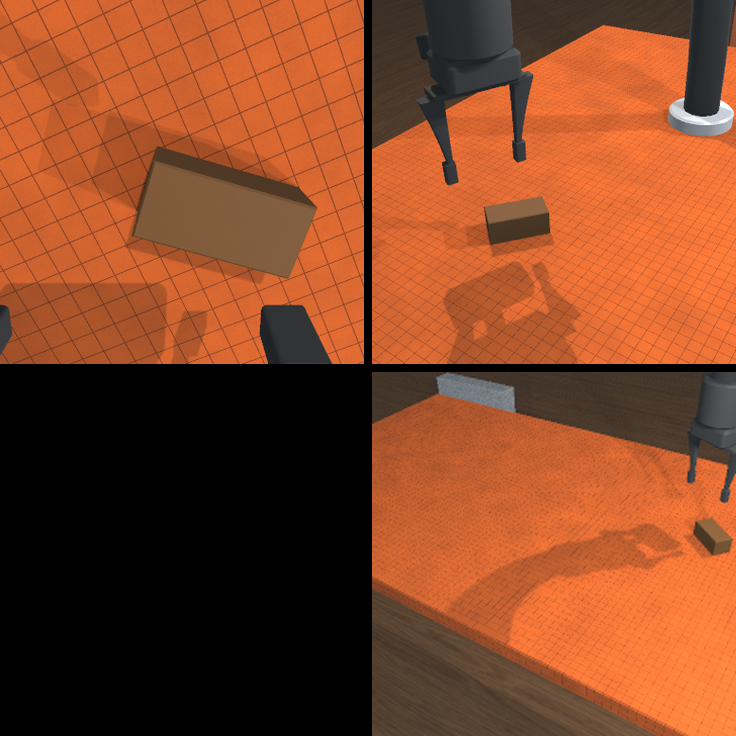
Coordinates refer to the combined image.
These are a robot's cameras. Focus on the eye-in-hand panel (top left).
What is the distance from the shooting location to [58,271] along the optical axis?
20.0 cm

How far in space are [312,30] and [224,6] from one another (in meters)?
0.036

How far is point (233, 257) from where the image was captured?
16.8 cm

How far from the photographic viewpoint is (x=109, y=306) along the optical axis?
20.6cm

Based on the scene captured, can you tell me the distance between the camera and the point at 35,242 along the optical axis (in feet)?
0.644

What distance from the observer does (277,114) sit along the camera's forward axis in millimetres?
181

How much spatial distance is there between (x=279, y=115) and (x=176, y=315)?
0.343ft

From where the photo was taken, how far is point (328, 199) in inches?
7.55

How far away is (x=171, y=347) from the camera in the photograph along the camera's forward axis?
0.696 feet

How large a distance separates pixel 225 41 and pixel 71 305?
138mm

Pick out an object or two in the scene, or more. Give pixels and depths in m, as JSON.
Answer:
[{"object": "block", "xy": [223, 213], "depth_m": 0.163}]

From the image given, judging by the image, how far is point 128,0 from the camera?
169 millimetres

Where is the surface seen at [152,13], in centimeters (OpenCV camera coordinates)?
(-1.1, -6.6, 17.0)

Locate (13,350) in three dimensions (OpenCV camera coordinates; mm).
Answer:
(-82, 82, 212)
